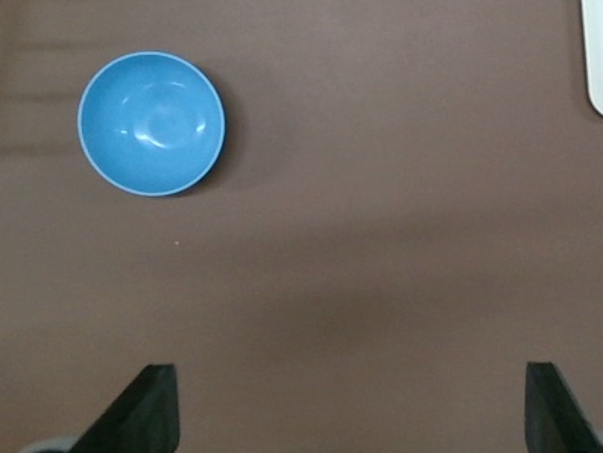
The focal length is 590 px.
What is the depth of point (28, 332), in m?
0.603
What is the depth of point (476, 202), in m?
0.617
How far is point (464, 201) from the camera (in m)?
0.616
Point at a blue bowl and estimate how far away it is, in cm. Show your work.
Position in the image: (151, 111)
Endpoints: (99, 71), (204, 176)
Span in pixels = sqrt((204 - 99)**2 + (176 - 71)**2) = 148 px
Actual span ~ 13.4 cm
Distance from the camera = focal length * actual span / span in pixels = 590 * 13.4 / 148 = 53.4 cm
